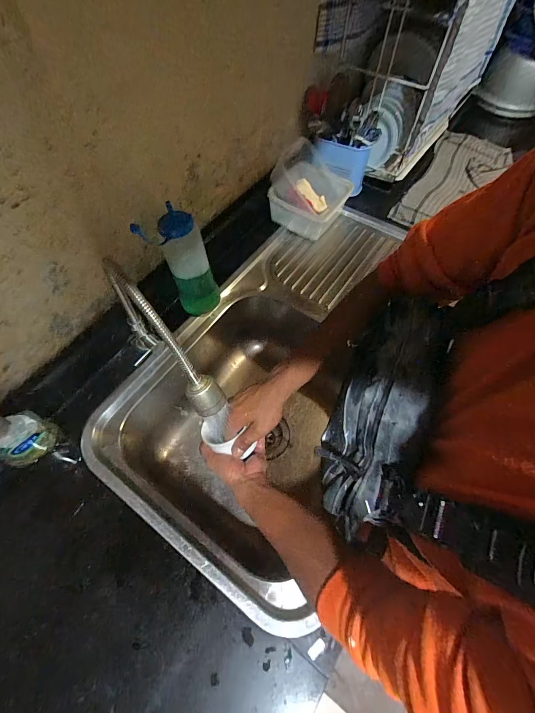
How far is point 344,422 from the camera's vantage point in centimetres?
35.7

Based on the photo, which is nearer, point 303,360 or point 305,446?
point 303,360

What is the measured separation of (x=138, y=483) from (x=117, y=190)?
0.470 m

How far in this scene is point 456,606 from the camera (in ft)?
0.693

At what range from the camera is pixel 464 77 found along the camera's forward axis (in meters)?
0.872

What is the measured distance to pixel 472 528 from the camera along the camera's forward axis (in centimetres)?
21.0

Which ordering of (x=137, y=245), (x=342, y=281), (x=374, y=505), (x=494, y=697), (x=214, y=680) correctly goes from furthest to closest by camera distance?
(x=342, y=281)
(x=137, y=245)
(x=214, y=680)
(x=374, y=505)
(x=494, y=697)

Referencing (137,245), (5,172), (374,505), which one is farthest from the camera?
(137,245)

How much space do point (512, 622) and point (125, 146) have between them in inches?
24.73

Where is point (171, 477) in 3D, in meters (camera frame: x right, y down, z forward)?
(-0.203, 0.252, 0.699)

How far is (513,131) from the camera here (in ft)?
3.710

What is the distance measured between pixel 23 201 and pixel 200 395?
33.0 cm

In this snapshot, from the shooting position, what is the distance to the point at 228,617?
0.463 m

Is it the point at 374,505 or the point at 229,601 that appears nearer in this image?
the point at 374,505

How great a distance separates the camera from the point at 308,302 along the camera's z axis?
726mm

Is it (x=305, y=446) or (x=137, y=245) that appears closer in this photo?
(x=137, y=245)

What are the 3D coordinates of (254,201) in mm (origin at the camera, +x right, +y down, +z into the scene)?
(-32, -370, 781)

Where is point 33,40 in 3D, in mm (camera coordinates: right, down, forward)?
(-254, -343, 342)

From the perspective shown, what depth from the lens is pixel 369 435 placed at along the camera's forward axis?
324mm

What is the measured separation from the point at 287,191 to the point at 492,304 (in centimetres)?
62.9

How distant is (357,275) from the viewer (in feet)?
2.506

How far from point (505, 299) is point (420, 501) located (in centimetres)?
16.3

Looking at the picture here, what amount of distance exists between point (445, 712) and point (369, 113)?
3.246ft
